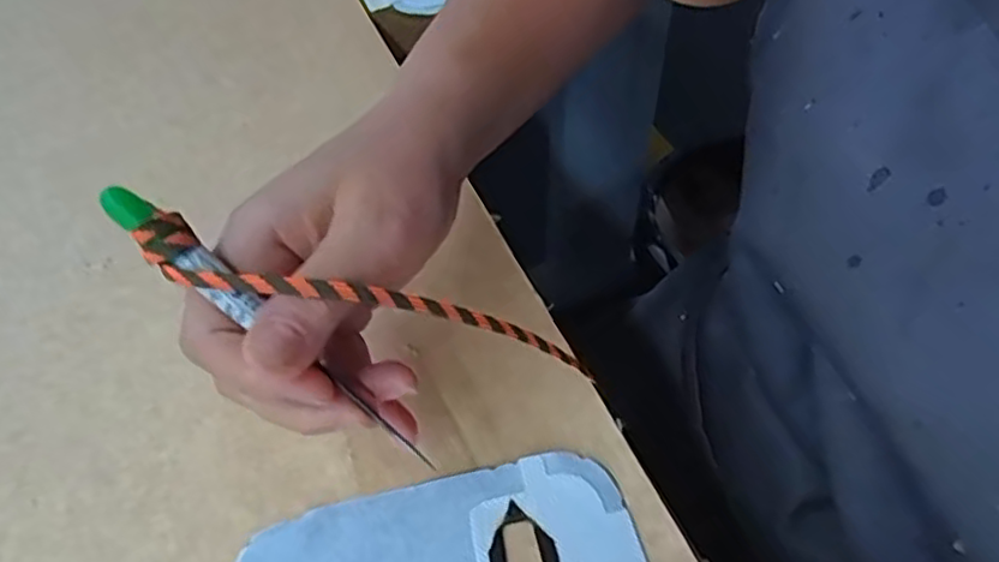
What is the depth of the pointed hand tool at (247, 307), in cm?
21.7
